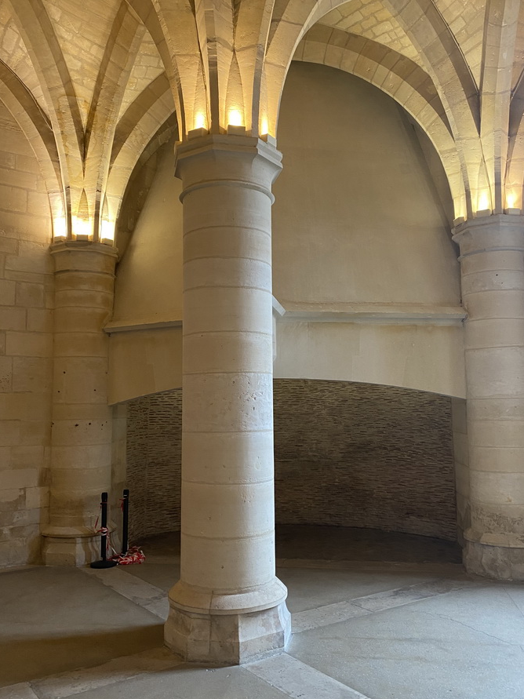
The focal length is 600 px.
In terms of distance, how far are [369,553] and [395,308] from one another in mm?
3665

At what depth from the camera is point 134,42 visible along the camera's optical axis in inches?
304

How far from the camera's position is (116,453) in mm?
9213

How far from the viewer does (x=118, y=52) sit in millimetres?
7876

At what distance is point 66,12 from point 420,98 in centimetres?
477

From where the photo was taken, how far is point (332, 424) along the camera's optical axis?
1094cm

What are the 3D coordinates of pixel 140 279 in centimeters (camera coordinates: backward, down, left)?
(-867, -101, 176)

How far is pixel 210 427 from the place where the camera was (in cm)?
516

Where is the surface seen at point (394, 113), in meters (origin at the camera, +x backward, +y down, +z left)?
(-8.81, -3.50, -1.97)

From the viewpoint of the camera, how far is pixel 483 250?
300 inches

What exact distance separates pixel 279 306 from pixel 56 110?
4.15m

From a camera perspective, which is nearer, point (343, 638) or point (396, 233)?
point (343, 638)

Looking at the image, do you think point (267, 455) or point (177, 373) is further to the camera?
point (177, 373)

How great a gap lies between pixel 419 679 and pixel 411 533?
5.73 m

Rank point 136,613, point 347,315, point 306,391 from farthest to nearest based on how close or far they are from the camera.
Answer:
point 306,391 → point 347,315 → point 136,613

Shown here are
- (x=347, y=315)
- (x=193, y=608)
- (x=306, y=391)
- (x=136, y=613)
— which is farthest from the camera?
(x=306, y=391)

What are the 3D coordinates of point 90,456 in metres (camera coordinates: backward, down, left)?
(-8.61, 1.54, 2.45)

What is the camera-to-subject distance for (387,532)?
10307 millimetres

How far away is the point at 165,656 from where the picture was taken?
5.10m

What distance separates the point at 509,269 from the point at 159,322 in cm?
457

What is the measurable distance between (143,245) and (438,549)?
20.7 feet

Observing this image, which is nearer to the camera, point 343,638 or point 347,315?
point 343,638

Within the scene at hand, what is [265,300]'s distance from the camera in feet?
17.8
